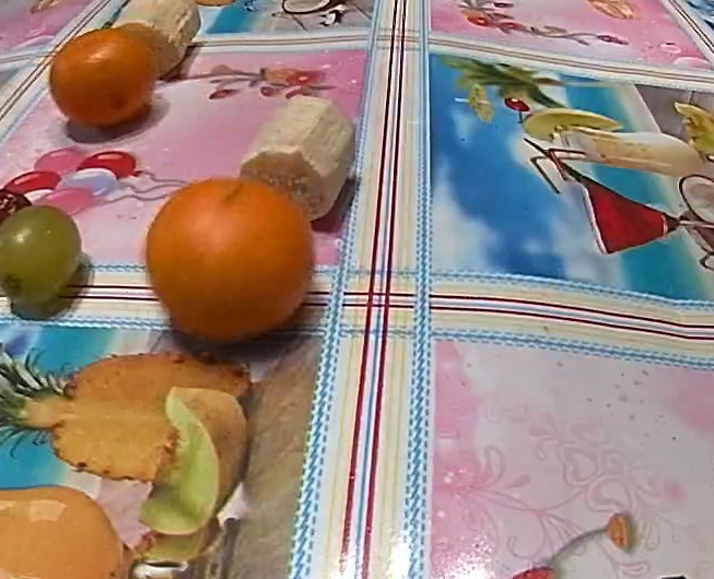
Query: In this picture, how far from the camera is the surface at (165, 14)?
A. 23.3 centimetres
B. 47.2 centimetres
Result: A
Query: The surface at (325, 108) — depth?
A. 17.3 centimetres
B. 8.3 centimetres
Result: A
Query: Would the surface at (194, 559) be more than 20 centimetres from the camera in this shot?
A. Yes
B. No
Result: B
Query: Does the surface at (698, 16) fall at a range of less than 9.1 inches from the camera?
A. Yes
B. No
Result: B
